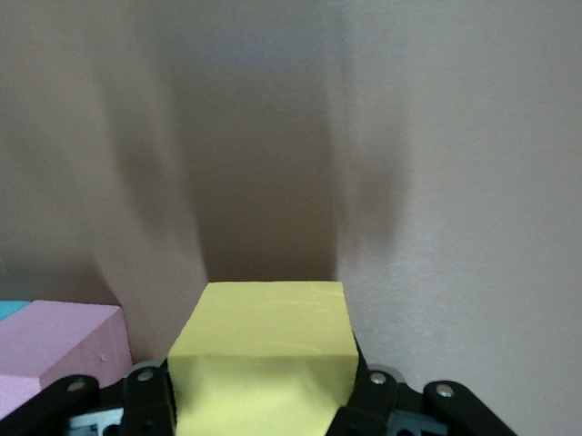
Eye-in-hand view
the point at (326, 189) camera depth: 17.3 cm
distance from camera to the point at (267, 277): 19.1 cm
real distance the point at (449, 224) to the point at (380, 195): 3.6 cm
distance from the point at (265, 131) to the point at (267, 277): 7.7 cm
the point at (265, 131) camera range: 16.9 cm
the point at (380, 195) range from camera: 17.0 cm
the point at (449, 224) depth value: 16.9 cm
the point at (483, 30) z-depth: 14.5 cm
